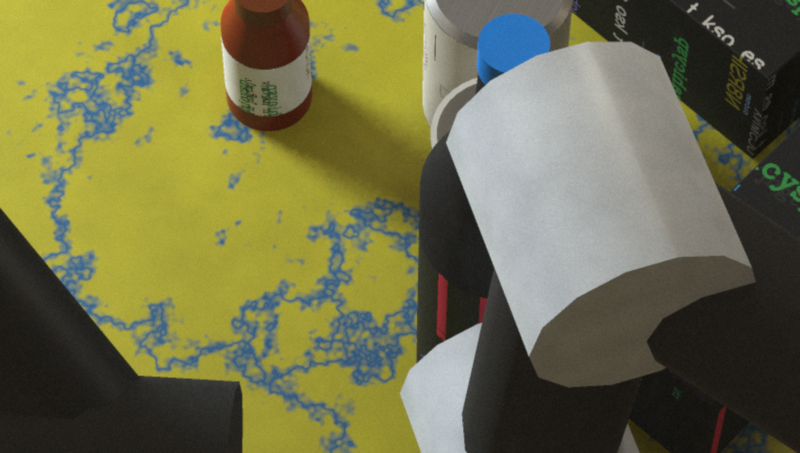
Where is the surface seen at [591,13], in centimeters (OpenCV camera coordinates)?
(10.2, -11.3, 160.6)

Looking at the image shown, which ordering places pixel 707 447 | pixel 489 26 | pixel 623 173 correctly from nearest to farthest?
pixel 623 173, pixel 489 26, pixel 707 447

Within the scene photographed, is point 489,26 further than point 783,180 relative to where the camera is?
No

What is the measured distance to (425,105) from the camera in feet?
5.162

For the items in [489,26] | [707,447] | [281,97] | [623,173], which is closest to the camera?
[623,173]

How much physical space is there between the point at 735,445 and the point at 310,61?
0.297 m

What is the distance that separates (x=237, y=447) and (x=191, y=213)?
50.1cm

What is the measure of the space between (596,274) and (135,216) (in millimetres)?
551

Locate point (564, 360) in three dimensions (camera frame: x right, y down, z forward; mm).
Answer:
(59, 48, 1086)

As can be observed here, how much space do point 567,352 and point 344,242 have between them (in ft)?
1.573

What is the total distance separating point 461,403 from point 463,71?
30.4cm

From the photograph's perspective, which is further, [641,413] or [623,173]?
[641,413]

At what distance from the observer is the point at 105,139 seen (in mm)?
1581

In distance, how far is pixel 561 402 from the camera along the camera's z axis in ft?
3.793

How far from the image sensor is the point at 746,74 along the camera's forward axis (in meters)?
1.523

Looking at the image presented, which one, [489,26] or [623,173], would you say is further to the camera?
[489,26]

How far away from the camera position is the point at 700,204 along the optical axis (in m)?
1.065

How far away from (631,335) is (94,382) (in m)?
0.195

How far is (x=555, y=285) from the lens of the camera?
41.54 inches

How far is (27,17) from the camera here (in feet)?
5.315

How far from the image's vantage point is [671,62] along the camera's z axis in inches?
62.01

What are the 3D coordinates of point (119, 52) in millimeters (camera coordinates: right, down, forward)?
(-150, -93, 1609)

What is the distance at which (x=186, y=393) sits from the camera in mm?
1042
